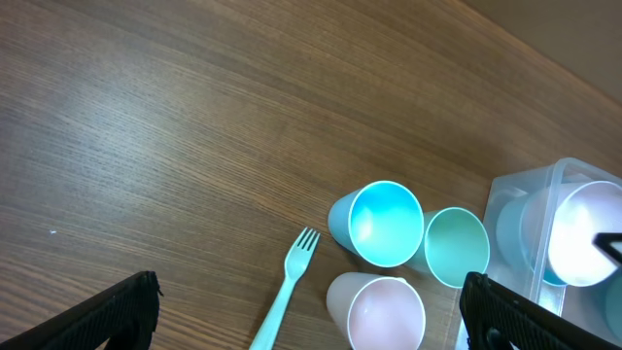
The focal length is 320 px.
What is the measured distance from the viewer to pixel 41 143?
284 millimetres

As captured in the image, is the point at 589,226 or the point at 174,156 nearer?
the point at 174,156

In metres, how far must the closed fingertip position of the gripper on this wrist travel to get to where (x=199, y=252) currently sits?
0.25

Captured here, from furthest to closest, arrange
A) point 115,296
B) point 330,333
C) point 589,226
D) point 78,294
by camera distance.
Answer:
point 589,226, point 330,333, point 78,294, point 115,296

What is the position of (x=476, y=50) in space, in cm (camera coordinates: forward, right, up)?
(44.7, 23.5, 17.9)

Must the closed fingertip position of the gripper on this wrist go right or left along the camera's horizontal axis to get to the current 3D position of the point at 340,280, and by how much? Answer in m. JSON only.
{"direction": "right", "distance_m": 0.031}

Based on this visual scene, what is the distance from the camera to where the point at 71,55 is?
300 mm

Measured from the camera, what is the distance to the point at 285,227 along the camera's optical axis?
33.9 centimetres

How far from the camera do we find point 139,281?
8.6cm

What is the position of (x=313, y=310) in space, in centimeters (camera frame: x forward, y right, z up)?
(33.6, 0.2, -14.4)

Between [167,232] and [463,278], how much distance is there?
290mm

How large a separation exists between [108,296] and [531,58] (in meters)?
0.59

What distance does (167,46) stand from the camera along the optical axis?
326mm

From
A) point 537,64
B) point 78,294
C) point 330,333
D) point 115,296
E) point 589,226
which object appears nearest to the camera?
point 115,296

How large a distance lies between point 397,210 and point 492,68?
28.9 cm

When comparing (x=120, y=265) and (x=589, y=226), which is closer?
(x=120, y=265)

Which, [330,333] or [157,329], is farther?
[330,333]

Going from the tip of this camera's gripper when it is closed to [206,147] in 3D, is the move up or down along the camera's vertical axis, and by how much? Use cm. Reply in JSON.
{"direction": "up", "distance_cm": 6.3}

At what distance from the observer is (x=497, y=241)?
0.38 m

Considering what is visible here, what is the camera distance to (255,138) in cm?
34.1

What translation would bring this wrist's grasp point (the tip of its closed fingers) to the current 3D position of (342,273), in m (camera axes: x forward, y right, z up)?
(0.256, 0.035, -0.075)

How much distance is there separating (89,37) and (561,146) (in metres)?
0.62

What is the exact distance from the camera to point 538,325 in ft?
0.21

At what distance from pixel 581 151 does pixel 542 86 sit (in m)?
0.12

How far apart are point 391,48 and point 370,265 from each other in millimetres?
274

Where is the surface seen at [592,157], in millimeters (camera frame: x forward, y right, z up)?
(488, 439, 28)

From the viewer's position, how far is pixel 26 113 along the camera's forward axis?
0.28 m
